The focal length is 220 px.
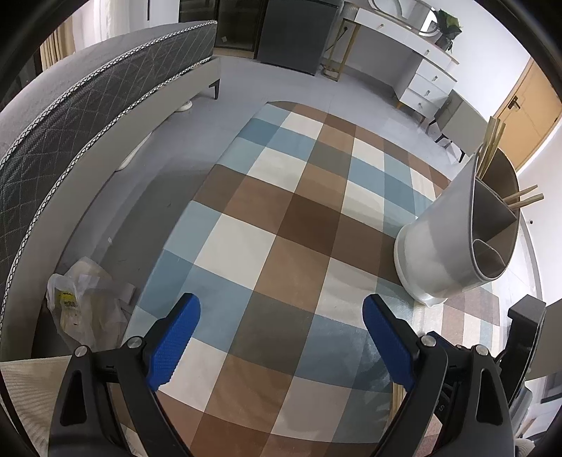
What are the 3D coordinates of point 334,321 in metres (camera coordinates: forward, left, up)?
(0.200, -0.054, -0.081)

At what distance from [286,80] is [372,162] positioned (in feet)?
4.173

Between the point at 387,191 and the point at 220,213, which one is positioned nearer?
the point at 220,213

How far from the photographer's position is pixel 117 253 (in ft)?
1.660

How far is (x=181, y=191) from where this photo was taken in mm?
640

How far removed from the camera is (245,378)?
16.1 centimetres

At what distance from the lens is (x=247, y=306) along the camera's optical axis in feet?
0.629

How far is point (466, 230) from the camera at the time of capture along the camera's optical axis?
0.133 m

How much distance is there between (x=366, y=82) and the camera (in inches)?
61.27

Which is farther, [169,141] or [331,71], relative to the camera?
[331,71]

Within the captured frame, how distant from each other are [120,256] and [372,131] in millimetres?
1340

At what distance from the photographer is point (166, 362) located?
2.73 inches

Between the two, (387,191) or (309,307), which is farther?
(387,191)

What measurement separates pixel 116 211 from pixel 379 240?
2.415 ft

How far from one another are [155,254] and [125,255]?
0.337 ft

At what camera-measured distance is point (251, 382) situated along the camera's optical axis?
16.1 centimetres

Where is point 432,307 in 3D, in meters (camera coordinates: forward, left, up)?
(0.228, -0.203, -0.090)

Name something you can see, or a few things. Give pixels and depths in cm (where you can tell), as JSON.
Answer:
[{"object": "crumpled plastic bag", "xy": [84, 309]}, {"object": "holder", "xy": [453, 246], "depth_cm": 15.0}]
